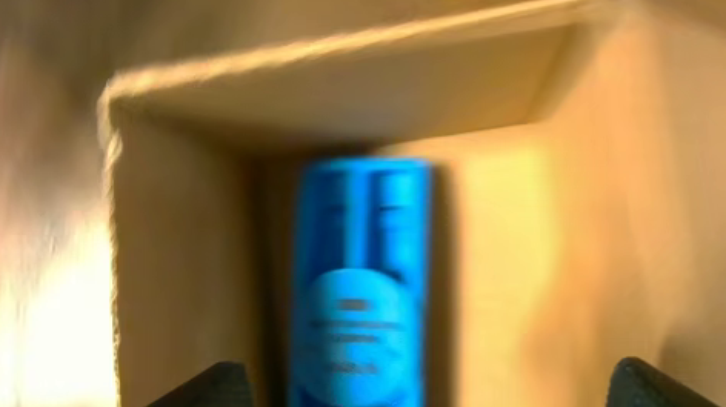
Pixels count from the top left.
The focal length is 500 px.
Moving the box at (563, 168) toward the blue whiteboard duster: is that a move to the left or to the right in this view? Left.
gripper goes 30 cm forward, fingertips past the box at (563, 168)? Yes.
